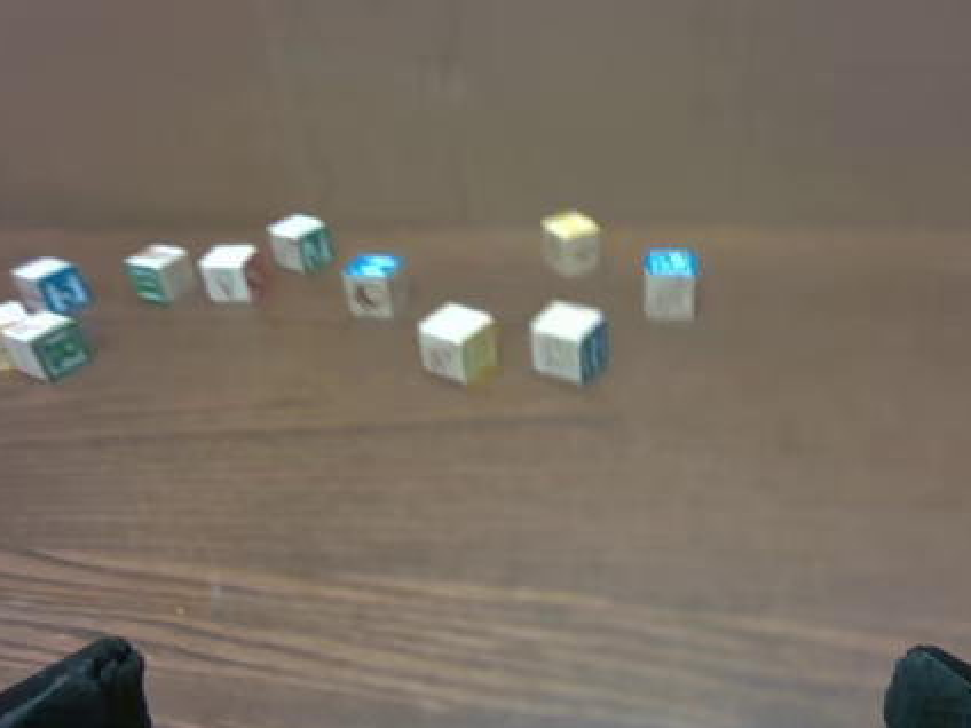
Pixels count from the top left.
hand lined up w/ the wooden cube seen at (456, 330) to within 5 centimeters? No.
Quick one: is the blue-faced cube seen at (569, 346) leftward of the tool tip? No.
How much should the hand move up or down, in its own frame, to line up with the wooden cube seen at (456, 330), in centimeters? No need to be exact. Down by 6 centimeters.
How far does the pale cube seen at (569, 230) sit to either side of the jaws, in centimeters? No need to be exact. Right by 2 centimeters.
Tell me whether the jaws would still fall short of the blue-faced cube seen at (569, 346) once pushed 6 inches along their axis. Yes.
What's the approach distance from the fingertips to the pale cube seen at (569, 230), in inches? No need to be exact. 17 inches.
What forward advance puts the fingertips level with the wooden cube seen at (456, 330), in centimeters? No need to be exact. 31 centimeters.
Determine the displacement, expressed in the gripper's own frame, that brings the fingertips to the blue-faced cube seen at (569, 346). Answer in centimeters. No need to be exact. Right by 2 centimeters, down by 6 centimeters, forward by 30 centimeters.
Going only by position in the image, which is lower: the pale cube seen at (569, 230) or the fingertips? The fingertips.
